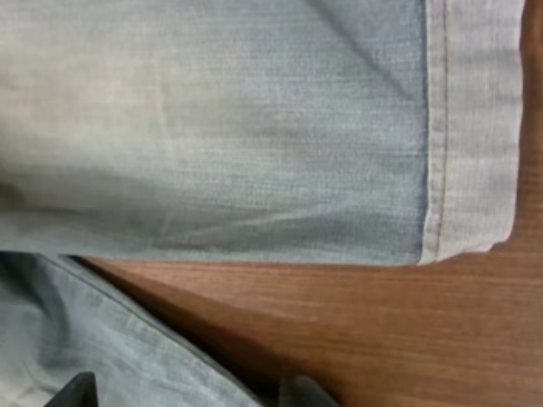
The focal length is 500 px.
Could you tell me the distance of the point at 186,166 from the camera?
10.15 inches

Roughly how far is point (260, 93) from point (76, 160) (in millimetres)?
112

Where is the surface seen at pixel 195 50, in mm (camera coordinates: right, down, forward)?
(-37, -74, 242)

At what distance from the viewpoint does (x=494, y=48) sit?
0.22 m

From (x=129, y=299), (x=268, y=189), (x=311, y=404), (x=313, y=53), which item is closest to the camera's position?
(x=311, y=404)

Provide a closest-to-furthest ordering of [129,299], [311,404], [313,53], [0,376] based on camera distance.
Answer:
[311,404] → [313,53] → [129,299] → [0,376]

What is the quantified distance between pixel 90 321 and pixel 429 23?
24.1cm

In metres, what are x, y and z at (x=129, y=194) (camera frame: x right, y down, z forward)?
(-0.079, -0.005, 0.269)

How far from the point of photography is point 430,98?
0.23 meters

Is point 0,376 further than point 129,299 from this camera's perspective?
Yes

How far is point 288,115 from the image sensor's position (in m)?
0.24

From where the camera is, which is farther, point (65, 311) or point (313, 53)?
point (65, 311)

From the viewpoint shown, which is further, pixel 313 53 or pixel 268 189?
pixel 268 189

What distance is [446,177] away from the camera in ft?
0.76

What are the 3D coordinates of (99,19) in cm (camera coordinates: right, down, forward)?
(-8.8, -9.4, 24.8)

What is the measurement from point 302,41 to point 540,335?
0.558 feet

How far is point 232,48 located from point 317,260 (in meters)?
0.11

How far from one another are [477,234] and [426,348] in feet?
0.20

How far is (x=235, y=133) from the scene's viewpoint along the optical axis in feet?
0.81

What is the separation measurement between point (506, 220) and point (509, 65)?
6.5 cm

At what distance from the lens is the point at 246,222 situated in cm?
25.9

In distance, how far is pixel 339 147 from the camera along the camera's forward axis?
0.24 m

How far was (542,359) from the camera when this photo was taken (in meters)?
0.24
